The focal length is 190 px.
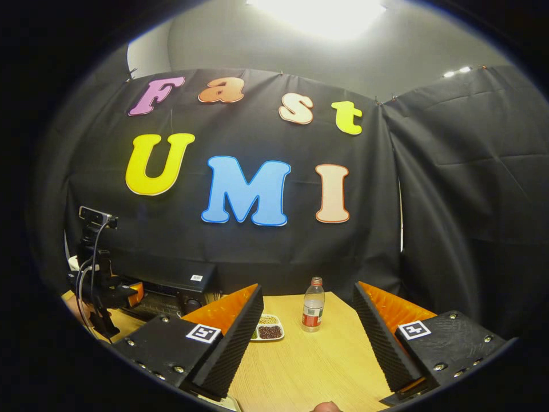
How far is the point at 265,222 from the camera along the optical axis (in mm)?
675

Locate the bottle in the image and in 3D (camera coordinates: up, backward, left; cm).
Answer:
(312, 306), at (-32.0, -43.3, -9.5)

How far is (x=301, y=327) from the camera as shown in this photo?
45.2cm

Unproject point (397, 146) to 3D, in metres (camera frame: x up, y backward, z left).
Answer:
(0.387, -0.790, -0.658)

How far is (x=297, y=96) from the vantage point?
0.769m

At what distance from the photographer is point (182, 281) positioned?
15.72 inches

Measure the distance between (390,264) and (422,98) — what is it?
108.1 cm

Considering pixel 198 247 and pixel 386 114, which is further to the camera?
pixel 386 114

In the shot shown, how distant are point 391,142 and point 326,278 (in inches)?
35.18

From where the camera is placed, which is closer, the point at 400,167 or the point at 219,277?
the point at 219,277

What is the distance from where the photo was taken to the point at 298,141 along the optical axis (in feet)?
2.418

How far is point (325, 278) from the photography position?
708mm

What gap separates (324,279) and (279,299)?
0.718 ft

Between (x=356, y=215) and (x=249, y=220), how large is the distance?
466 mm

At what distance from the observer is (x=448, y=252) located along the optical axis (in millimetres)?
498

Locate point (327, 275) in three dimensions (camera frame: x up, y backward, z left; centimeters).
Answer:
(-34.1, -71.0, -21.9)

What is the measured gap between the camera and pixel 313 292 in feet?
1.448

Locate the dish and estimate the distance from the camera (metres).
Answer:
[266,330], 0.425 metres

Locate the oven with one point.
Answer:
(178, 286)

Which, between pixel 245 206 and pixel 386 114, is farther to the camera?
pixel 386 114
